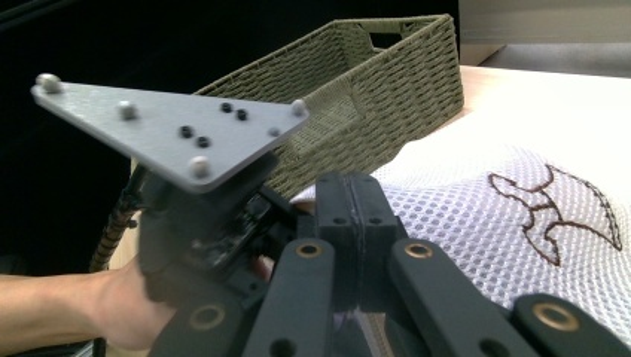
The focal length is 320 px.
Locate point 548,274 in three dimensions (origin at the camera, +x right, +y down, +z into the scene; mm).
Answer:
(148, 61, 203)

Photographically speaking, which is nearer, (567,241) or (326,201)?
(326,201)

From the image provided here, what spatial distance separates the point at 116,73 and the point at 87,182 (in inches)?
14.28

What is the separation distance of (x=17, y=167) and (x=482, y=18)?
1.791 m

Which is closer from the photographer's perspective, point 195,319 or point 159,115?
point 195,319

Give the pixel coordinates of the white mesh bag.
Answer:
(475, 223)

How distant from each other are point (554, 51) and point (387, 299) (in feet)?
5.569

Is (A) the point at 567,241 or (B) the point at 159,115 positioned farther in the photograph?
(A) the point at 567,241

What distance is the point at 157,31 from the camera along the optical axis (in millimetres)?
967

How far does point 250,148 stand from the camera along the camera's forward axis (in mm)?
112

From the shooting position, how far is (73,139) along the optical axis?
0.973 m

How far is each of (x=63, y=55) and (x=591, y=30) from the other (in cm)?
167.1

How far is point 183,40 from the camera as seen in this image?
1.005 metres

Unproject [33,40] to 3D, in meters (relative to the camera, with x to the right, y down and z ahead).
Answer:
(-0.747, -0.364, 0.853)

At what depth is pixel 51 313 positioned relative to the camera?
20.0 cm

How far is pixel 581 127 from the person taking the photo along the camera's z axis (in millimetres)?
311

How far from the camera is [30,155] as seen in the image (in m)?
0.938

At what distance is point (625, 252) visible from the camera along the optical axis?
21.0 centimetres
